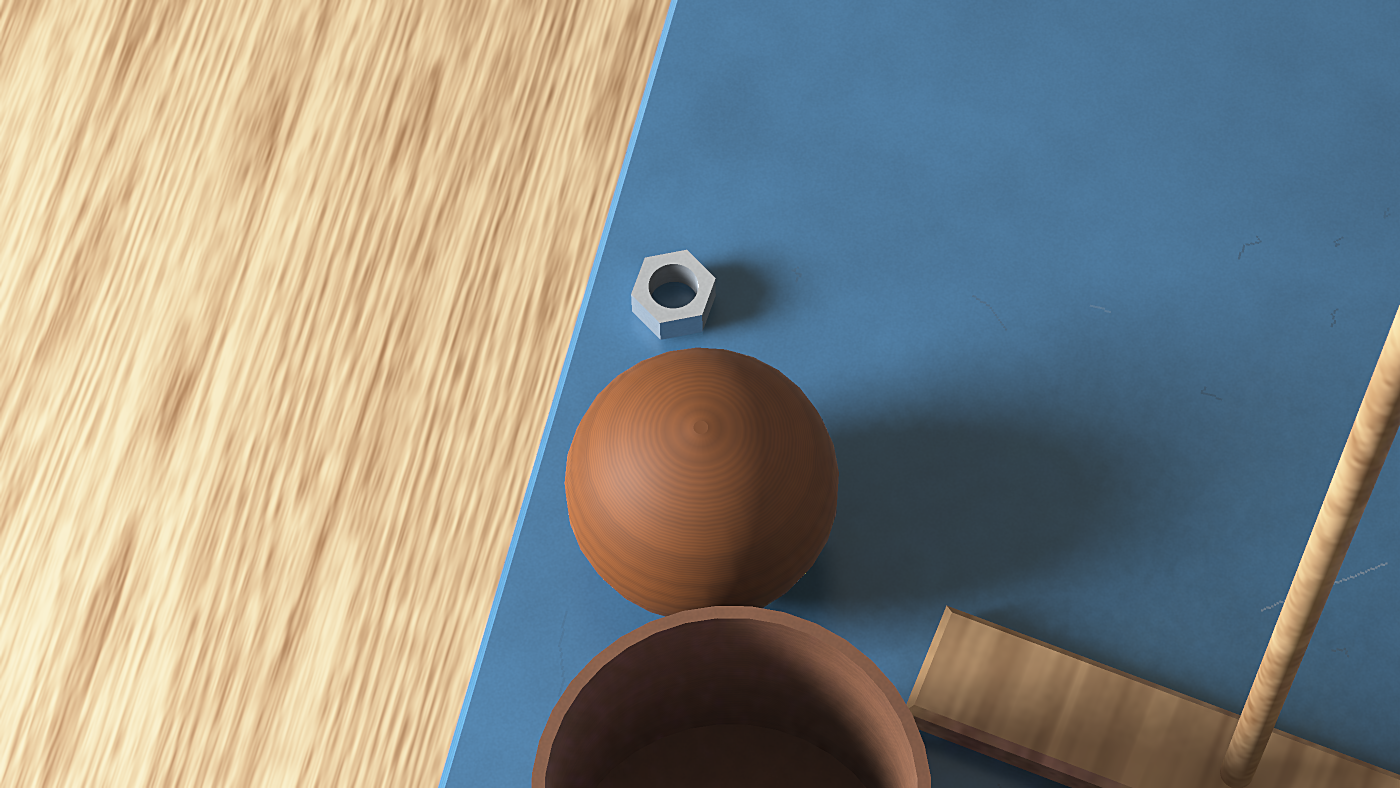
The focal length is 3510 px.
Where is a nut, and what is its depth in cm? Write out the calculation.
Location: (673, 272)
Opposite edges: (632, 302), (715, 286)
Span in pixels = sqrt((715 - 632)^2 + (302 - 286)^2) = 85 px
Real span: about 2.2 cm
Depth = focal length * real span / span in pixels = 3510 * 2.2 / 85 = 90.8 cm
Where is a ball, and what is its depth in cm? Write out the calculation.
Location: (701, 482)
Opposite edges: (566, 492), (837, 467)
Span in pixels = sqrt((837 - 566)^2 + (492 - 467)^2) = 272 px
Real span: about 6.5 cm
Depth = focal length * real span / span in pixels = 3510 * 6.5 / 272 = 83.9 cm
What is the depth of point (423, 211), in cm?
183.9
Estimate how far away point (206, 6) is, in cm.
189.4
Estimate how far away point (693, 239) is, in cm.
91.9
